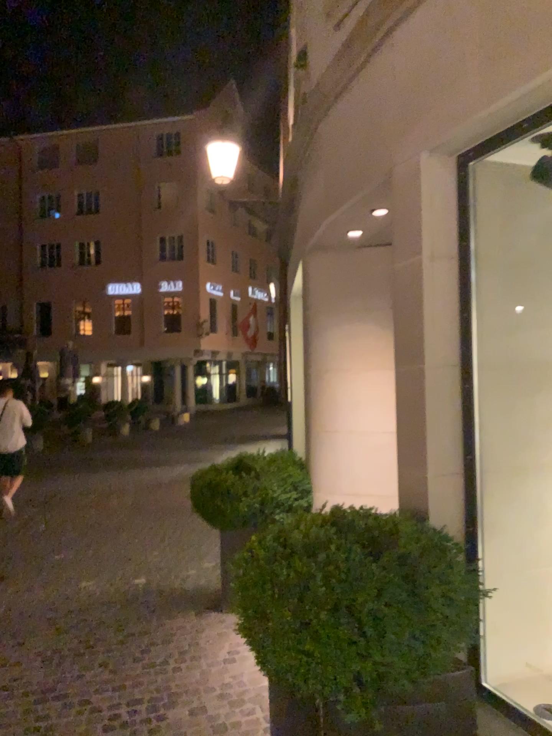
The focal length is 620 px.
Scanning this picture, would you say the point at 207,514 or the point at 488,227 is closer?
the point at 488,227

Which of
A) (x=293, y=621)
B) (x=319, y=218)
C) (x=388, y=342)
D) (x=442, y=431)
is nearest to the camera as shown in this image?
(x=293, y=621)

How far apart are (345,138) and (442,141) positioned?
0.94 m

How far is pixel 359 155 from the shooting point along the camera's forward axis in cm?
313

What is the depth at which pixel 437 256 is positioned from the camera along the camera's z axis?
8.73ft

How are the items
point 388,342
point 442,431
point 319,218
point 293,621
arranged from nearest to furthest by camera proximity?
point 293,621 → point 442,431 → point 319,218 → point 388,342

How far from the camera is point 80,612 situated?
455 cm

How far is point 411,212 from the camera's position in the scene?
8.76 ft

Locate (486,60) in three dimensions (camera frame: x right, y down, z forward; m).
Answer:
(0.74, -1.06, 2.18)

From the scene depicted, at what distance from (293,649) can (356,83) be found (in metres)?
2.62

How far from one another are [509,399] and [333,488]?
202cm

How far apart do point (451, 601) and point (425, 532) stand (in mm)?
257

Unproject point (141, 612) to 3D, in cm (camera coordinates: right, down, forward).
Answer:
(-98, 185, 453)

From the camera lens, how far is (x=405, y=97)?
266 cm

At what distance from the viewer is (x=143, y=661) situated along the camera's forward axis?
3764mm

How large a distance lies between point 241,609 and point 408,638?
22.8 inches

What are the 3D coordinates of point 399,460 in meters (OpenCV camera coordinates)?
(0.52, 0.42, 2.59)

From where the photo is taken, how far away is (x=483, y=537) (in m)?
2.75

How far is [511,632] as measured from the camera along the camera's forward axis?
275 cm

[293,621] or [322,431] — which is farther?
[322,431]

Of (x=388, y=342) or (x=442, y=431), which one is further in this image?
(x=388, y=342)

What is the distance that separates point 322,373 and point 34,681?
267cm

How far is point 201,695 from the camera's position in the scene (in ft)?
11.0
